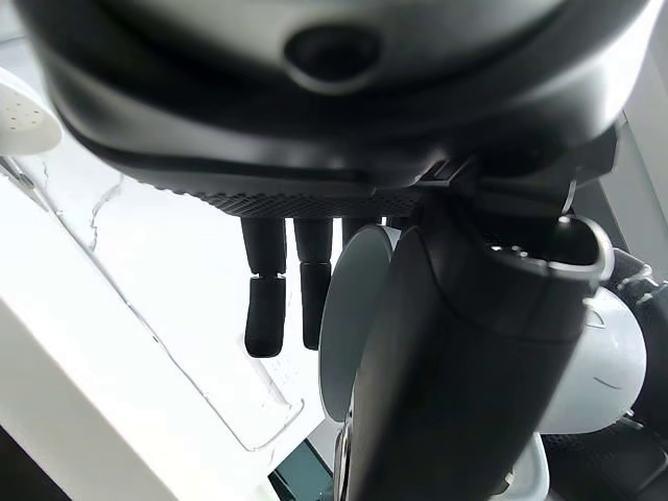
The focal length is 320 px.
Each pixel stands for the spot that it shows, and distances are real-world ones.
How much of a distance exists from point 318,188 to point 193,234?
28.61 inches

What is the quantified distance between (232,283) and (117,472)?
0.57 meters

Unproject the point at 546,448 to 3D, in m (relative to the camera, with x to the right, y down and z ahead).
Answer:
(0.095, 0.089, 0.151)

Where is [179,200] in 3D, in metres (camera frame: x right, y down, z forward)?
(-0.373, -0.137, 0.700)

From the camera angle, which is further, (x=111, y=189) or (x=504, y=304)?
(x=111, y=189)

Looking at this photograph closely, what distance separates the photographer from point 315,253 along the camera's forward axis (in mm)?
159

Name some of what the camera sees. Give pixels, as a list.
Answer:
- mug [351,333]

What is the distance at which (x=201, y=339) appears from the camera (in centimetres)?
68.4

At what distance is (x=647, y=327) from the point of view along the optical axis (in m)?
0.14

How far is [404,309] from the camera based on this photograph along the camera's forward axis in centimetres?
6.2

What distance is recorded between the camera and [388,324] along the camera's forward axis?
0.220 feet

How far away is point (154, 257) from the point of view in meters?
0.66

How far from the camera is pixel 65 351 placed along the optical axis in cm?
18.0

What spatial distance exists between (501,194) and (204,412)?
0.76m

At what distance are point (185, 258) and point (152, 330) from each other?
0.522 ft

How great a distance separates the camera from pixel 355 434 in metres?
0.08

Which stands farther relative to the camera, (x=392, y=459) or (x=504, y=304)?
(x=392, y=459)

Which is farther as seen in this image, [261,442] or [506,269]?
[261,442]
